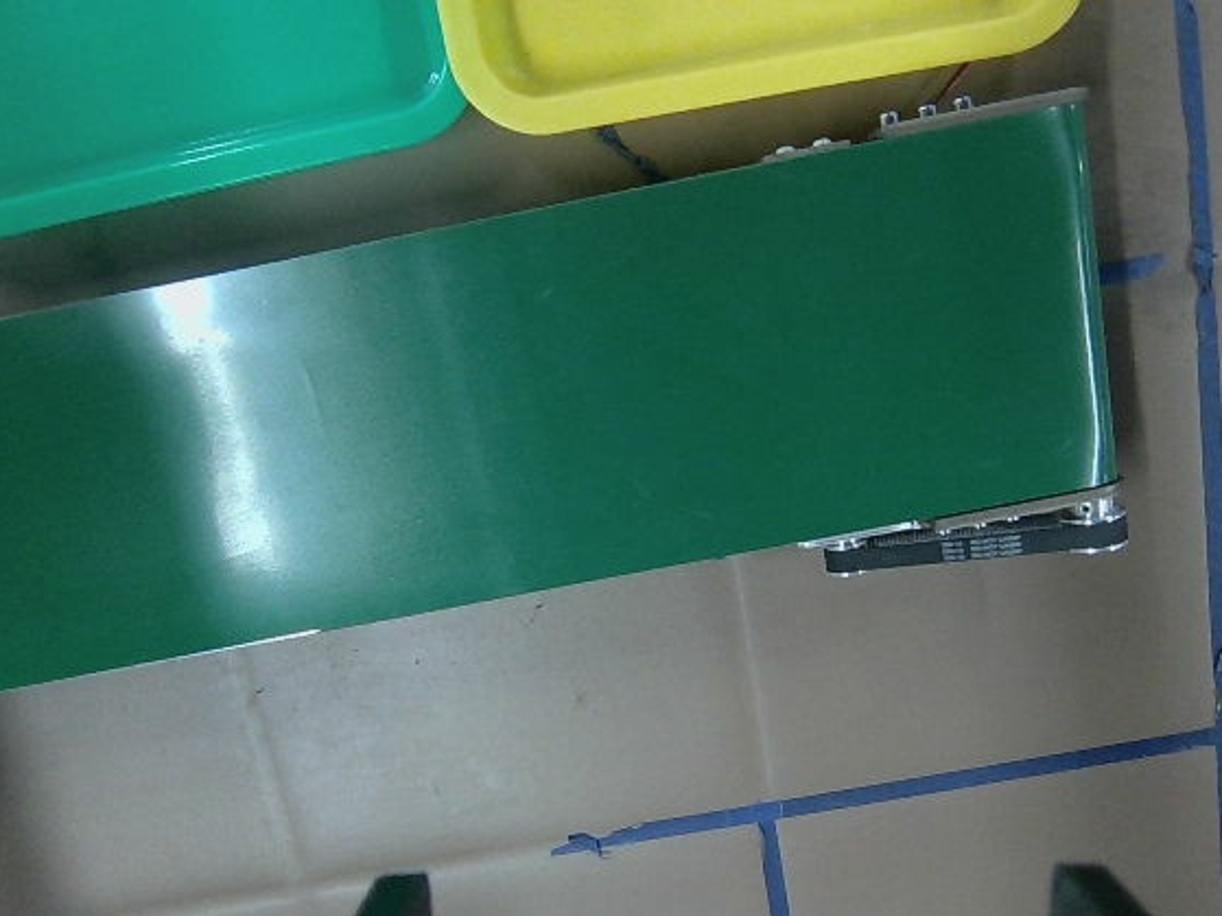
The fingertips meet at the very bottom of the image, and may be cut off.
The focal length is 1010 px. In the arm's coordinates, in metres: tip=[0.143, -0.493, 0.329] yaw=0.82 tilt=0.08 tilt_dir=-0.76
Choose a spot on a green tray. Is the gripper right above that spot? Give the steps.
Green tray: at (99, 108)
Going straight down, the gripper lands at: (691, 559)
Gap right in the image ≈ -0.255 m
Gap up in the image ≈ 0.193 m
Image right, in the arm's axes = (cos(yaw), sin(yaw)) = (cos(0.82), sin(0.82)) = (0.682, 0.731)
Image up, in the arm's axes = (-sin(yaw), cos(yaw)) = (-0.731, 0.682)
Move = gap right × image right + gap up × image up = -0.255 × (0.682, 0.731) + 0.193 × (-0.731, 0.682) = (-0.315, -0.055) m
Target = tip + move = (0.143, -0.493) + (-0.315, -0.055) = (-0.172, -0.548) m
Distance to move = √((-0.315)² + (-0.055)²) = 0.320 m
Lined up (within 0.02 m)? 0.320 ≥ 0.02, so no
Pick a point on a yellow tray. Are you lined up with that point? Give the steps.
Yellow tray: at (547, 66)
Going straight down, the gripper lands at: (691, 559)
Gap right in the image ≈ -0.059 m
Gap up in the image ≈ 0.207 m
Image right, in the arm's axes = (cos(yaw), sin(yaw)) = (cos(0.82), sin(0.82)) = (0.682, 0.731)
Image up, in the arm's axes = (-sin(yaw), cos(yaw)) = (-0.731, 0.682)
Move = gap right × image right + gap up × image up = -0.059 × (0.682, 0.731) + 0.207 × (-0.731, 0.682) = (-0.192, 0.098) m
Target = tip + move = (0.143, -0.493) + (-0.192, 0.098) = (-0.049, -0.395) m
Distance to move = √((-0.192)² + 0.098²) = 0.216 m
Lined up (within 0.02 m)? 0.216 ≥ 0.02, so no
